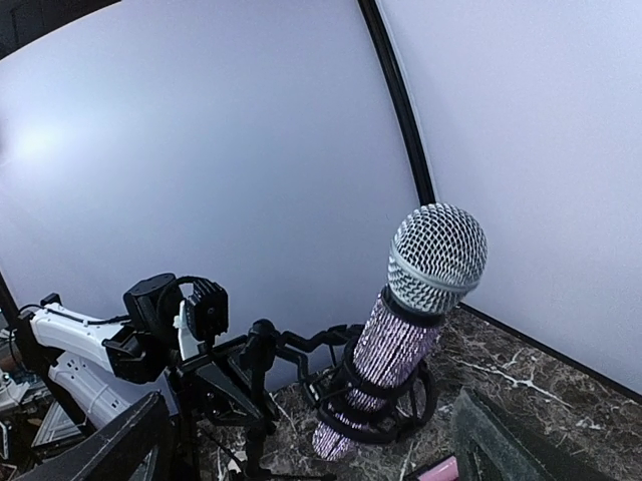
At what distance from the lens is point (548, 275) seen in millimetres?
533

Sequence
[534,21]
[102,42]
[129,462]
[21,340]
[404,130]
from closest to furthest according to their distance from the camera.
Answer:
[129,462] → [534,21] → [21,340] → [102,42] → [404,130]

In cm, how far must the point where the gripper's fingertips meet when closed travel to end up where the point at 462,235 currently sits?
11.0

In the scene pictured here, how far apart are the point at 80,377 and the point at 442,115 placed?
0.855 m

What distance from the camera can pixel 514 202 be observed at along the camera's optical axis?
0.563 m

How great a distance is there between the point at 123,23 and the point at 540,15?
75.7 centimetres

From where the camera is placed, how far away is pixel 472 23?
0.469 meters

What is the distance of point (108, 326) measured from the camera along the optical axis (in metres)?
0.404

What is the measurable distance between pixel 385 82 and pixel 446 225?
705mm

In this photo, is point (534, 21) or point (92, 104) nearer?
point (534, 21)

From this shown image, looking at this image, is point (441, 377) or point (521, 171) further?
point (441, 377)

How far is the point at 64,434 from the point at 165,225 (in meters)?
0.716

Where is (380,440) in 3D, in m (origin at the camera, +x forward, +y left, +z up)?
(0.184, -0.042, -0.122)

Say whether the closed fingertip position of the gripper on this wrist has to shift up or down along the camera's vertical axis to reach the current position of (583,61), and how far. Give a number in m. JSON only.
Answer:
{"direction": "up", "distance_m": 0.298}

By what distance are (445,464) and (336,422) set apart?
0.316 metres

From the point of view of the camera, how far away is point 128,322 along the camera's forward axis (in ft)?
1.359

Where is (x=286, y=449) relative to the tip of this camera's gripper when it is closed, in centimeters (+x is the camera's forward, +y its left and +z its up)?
(46.7, 4.8, -33.6)

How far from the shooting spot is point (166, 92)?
60.7cm

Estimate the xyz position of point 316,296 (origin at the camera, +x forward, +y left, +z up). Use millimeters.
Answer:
(791, -11, -126)

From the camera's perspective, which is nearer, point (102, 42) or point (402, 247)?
point (402, 247)

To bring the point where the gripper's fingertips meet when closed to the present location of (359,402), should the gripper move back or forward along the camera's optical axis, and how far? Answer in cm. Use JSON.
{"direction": "forward", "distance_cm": 10.5}

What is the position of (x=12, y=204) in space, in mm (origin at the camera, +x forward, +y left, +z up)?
(533, 634, 78)

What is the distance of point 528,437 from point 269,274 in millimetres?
701

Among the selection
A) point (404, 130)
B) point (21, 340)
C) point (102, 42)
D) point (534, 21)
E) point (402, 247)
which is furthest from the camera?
point (404, 130)

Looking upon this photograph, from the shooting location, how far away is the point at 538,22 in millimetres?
357

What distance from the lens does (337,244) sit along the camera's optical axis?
2.571 ft

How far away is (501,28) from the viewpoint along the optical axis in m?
0.423
